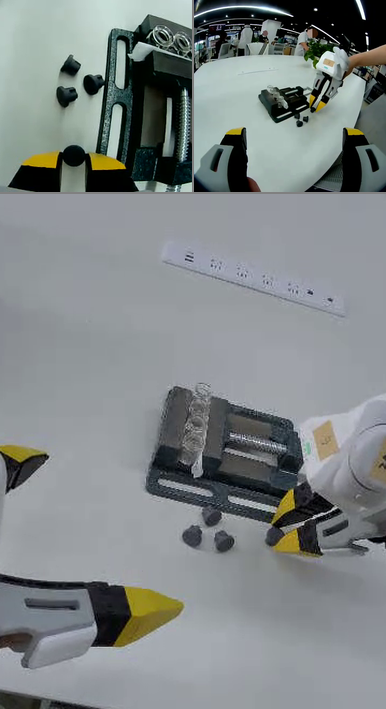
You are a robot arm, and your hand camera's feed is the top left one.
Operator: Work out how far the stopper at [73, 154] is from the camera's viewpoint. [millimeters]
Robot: 118 millimetres
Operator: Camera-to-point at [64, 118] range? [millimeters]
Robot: 135 millimetres
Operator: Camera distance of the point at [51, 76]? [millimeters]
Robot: 142 millimetres
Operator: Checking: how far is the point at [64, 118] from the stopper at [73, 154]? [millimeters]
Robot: 34 millimetres
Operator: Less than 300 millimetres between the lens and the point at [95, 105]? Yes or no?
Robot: yes
